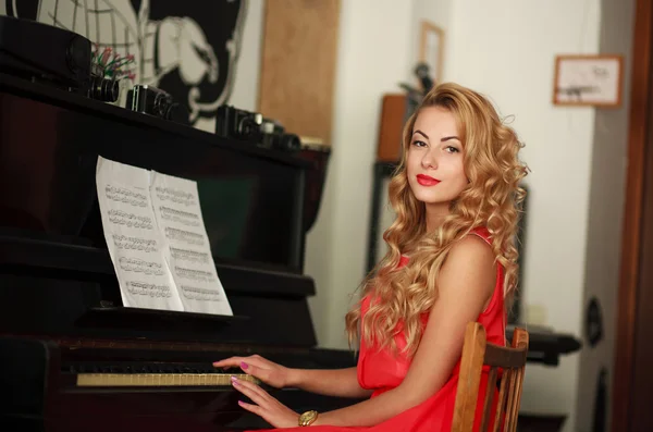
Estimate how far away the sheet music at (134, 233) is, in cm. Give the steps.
Edge pixels: (116, 162), (152, 309)
Actual size: about 27.8 cm
Size in pixels = sqrt((152 - 116)^2 + (309 - 162)^2) = 151 px
Focal length: about 1350 px
Distance from the camera = focal length * actual size / size in pixels = 1350 * 27.8 / 151 = 248.5 cm
